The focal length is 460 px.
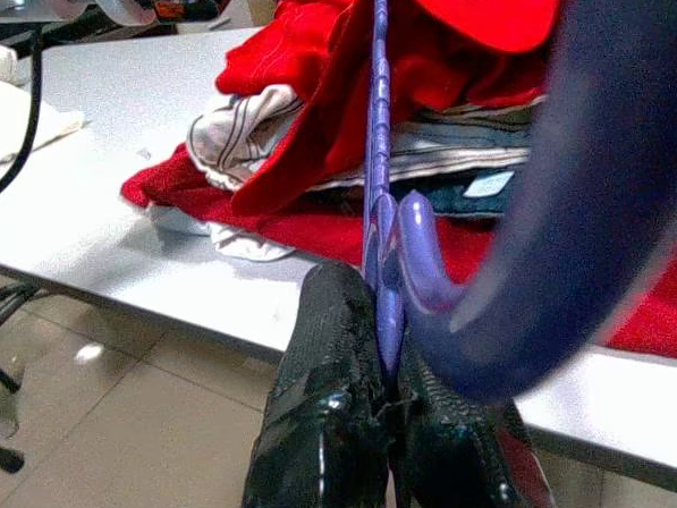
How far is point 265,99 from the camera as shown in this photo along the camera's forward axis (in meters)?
0.316

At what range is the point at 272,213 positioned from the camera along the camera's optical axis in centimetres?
27.8

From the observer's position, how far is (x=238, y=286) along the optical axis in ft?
0.933

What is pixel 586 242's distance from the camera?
0.147 feet

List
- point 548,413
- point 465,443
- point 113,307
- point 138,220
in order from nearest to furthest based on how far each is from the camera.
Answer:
point 465,443 → point 548,413 → point 113,307 → point 138,220

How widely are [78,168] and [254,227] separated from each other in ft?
1.033

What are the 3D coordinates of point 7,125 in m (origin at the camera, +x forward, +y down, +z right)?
(0.528, -0.150, -0.387)

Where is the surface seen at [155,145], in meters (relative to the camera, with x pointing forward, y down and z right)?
(0.477, -0.114, -0.193)

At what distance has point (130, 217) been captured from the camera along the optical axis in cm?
37.9

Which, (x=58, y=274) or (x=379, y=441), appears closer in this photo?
(x=379, y=441)

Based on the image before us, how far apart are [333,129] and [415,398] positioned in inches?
7.61

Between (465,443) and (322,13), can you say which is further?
(322,13)

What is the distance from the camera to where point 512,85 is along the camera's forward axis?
232 mm

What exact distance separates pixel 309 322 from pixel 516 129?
225 millimetres

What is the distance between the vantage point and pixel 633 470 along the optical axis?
0.170 m

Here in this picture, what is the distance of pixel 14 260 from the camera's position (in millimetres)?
369

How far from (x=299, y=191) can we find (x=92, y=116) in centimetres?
48.8
